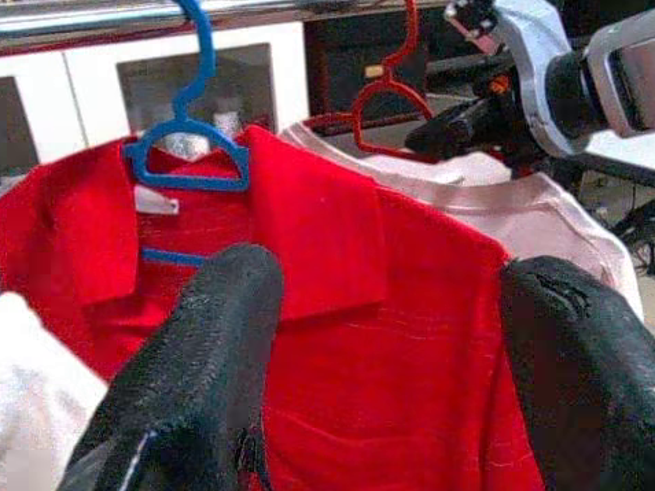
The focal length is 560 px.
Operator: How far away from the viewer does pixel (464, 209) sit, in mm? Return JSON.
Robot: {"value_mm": 372}
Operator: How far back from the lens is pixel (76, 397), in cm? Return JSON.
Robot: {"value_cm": 22.7}
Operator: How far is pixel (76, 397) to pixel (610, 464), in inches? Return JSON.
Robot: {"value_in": 8.4}
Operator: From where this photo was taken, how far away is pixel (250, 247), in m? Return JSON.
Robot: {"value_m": 0.099}
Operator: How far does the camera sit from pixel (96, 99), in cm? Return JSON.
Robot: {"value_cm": 76.8}
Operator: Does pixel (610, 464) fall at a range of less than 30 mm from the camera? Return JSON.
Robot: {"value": false}
